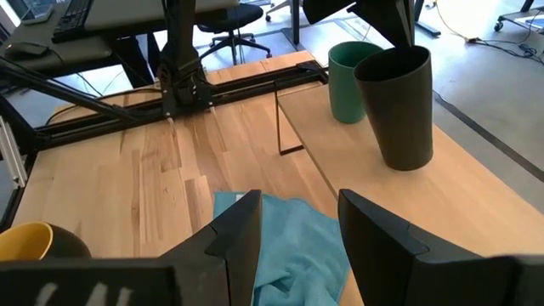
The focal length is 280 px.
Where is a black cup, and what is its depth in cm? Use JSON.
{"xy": [403, 79], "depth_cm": 26.5}
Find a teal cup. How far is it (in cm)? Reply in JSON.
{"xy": [348, 52], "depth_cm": 41.2}
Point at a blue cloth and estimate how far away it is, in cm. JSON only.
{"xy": [303, 269], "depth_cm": 41.3}
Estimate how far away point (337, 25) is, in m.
3.25
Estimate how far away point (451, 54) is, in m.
2.69
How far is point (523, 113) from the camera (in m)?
2.06
